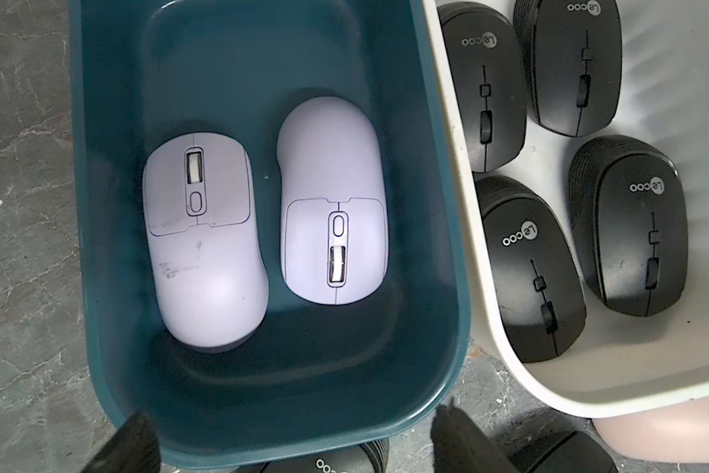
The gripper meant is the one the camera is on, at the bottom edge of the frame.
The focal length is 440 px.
[INFO] fingertip plane to the black mouse seen at (x=529, y=252) (centimetres): 13.6
[INFO] the black mouse seen at (x=529, y=252) L-R distance from jaws (centimetres): right by 12.4
